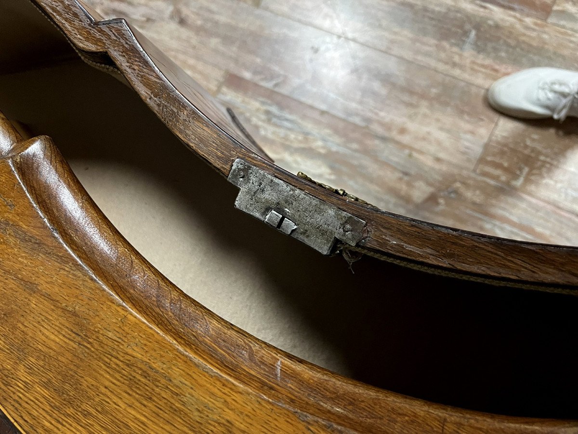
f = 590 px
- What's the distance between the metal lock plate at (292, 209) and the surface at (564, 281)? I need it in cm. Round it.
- 12cm
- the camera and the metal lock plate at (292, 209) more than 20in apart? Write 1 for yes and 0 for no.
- 0
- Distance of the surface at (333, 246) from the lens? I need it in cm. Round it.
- 27cm
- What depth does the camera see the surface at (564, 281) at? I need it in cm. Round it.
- 25cm
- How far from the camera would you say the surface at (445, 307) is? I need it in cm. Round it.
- 33cm
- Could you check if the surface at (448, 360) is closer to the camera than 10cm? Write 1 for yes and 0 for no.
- 0
